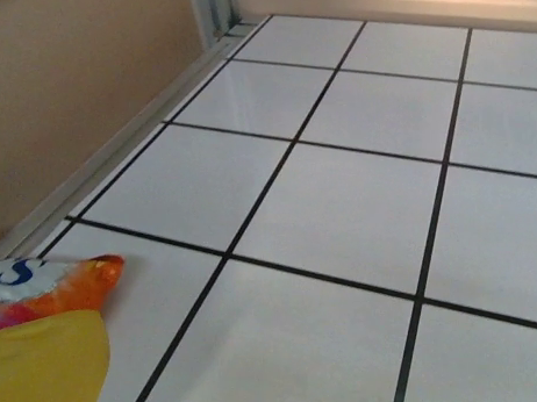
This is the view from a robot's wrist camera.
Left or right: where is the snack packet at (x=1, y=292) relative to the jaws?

left

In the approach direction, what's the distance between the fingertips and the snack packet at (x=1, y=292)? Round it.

3 inches

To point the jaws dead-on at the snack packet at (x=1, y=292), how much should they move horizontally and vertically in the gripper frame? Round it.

left: 5 inches, down: 2 inches

